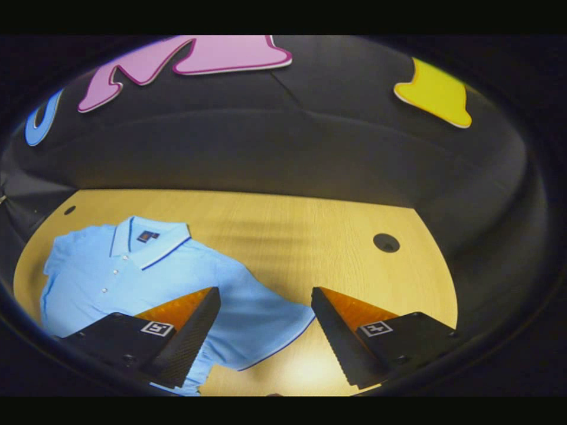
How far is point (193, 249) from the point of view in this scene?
283mm

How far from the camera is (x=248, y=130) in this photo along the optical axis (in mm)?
283

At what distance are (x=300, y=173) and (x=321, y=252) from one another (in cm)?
17.9

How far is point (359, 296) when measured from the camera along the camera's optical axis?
0.245m

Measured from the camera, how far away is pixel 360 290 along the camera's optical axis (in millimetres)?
253

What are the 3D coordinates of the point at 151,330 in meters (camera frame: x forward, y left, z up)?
(0.057, 0.062, -0.065)

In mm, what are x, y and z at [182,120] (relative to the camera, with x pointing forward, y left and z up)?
(252, 167, 182)

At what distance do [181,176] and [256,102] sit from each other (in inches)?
10.19

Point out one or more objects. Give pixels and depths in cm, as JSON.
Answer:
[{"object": "wooden worktop", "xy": [300, 236], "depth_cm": 34.0}]

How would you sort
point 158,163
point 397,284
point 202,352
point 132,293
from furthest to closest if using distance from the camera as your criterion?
point 158,163
point 397,284
point 132,293
point 202,352

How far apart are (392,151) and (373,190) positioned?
0.396 feet

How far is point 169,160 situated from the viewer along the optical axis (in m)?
0.334

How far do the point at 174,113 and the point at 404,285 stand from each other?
51.6 centimetres

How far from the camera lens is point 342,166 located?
0.345 meters

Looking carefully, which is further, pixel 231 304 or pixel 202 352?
pixel 231 304

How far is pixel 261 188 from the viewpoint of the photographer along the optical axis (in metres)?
0.411

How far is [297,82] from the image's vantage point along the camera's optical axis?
0.677 ft

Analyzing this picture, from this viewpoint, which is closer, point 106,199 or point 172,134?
point 172,134
